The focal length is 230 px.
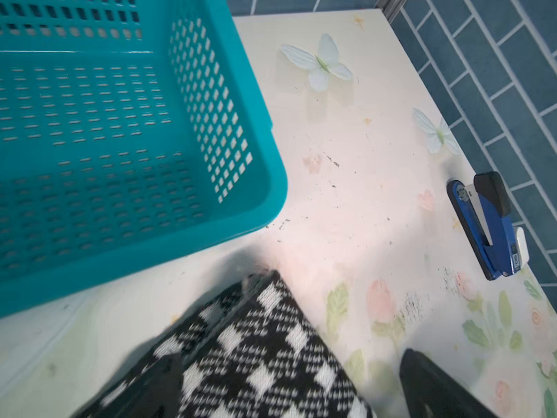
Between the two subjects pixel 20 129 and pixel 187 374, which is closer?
pixel 187 374

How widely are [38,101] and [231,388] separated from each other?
0.294 meters

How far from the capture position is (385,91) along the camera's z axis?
0.410 metres

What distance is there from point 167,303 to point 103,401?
0.243 feet

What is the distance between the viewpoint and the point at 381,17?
47.5cm

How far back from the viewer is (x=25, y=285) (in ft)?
0.358

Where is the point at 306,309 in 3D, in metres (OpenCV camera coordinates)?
(0.031, 0.102, 0.248)

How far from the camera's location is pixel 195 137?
0.859 ft

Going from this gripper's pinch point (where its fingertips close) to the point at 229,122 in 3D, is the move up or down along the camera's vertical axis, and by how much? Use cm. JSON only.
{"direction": "up", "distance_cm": 12.0}

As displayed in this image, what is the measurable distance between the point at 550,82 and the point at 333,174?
0.361m

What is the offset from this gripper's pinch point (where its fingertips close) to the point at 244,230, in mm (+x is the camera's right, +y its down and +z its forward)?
(-27, -42, 60)

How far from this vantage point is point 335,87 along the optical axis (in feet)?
1.202

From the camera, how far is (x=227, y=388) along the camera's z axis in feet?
0.611

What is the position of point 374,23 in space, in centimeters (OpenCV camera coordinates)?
(18.7, -33.4, 46.1)

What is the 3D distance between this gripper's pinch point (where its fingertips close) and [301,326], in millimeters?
139

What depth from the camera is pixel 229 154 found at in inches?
8.64

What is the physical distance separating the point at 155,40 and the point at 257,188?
21.3 cm

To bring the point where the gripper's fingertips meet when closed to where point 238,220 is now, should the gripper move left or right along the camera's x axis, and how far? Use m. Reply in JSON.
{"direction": "left", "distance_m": 0.031}

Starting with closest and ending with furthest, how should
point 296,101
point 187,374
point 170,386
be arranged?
1. point 170,386
2. point 187,374
3. point 296,101

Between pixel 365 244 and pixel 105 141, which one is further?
pixel 365 244

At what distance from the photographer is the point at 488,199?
0.346 meters

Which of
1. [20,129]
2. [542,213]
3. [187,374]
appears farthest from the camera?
[542,213]

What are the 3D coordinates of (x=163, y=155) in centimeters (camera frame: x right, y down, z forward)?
(-11.6, -5.0, 25.0)

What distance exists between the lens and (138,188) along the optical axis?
232 mm

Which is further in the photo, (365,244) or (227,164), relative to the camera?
(365,244)

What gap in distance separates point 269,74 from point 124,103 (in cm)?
17.8

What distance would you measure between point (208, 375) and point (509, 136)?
1.852ft
